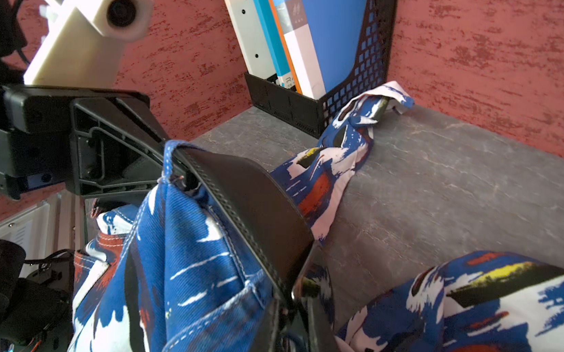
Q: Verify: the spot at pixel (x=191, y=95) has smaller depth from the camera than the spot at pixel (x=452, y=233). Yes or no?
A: No.
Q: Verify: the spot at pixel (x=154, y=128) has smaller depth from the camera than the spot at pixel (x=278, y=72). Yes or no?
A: Yes.
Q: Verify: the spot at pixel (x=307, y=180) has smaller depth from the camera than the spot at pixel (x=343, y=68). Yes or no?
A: Yes.
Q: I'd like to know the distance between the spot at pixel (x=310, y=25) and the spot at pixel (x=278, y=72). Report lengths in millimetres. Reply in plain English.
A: The straight-line distance between the spot at pixel (x=310, y=25) and the spot at pixel (x=278, y=72) is 116mm.
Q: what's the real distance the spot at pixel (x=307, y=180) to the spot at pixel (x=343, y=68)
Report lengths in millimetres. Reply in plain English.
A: The spot at pixel (x=307, y=180) and the spot at pixel (x=343, y=68) sit about 249mm from each other.
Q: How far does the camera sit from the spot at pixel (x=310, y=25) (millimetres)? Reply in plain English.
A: Relative to the camera, the spot at pixel (x=310, y=25) sits at a depth of 418mm.
